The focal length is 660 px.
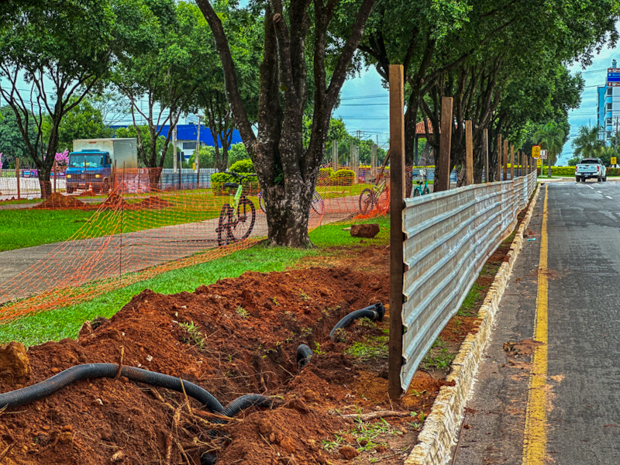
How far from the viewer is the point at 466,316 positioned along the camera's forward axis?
7.12m

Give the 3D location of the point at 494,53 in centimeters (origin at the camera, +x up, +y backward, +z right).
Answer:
(669, -2475, 692)

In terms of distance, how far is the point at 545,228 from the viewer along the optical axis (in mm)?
19062

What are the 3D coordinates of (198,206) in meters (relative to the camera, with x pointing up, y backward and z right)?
(0.89, -22.58, -3.80)

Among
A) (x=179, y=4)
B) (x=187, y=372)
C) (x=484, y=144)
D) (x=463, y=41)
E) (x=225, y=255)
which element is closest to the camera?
(x=187, y=372)

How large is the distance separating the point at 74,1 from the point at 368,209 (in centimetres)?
1146

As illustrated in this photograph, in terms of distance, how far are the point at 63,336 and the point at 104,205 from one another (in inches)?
188

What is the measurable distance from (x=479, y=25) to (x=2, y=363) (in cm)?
1794

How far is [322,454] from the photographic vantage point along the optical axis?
11.7ft

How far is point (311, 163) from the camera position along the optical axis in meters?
12.7

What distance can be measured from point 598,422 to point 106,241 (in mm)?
11530

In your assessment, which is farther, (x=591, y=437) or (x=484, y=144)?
(x=484, y=144)

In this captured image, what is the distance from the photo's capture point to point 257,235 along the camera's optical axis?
16.1m

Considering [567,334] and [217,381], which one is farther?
[567,334]

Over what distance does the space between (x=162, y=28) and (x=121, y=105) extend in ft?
88.2

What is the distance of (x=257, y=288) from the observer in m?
7.11

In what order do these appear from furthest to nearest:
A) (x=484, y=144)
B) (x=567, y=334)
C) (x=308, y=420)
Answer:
(x=484, y=144) > (x=567, y=334) > (x=308, y=420)

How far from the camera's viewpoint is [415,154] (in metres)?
76.9

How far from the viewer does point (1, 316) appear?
21.9 feet

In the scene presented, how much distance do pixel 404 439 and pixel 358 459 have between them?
15.7 inches

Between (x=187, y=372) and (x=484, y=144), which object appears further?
(x=484, y=144)

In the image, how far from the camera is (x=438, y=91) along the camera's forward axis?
1128 inches

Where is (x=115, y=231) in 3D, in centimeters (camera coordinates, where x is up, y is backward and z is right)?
(3, -1692, -497)
